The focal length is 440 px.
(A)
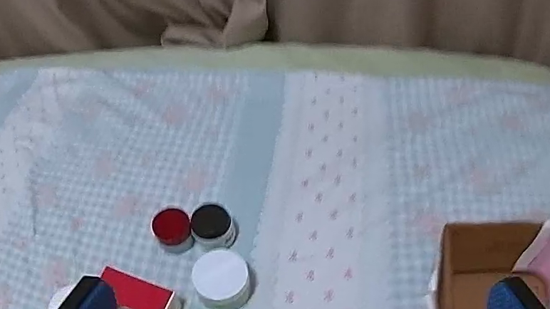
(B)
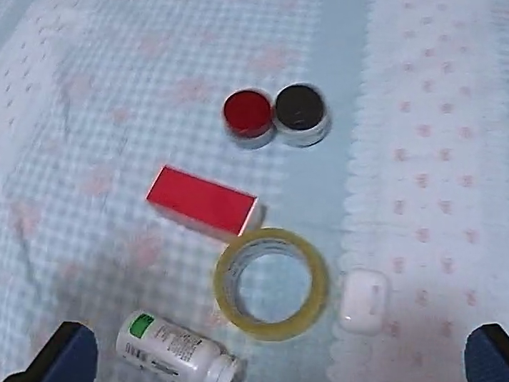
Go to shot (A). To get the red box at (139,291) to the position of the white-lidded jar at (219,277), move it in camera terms 0.098 m to the right, 0.018 m up and 0.021 m forward.
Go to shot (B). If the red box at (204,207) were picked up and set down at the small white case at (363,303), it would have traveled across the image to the right.
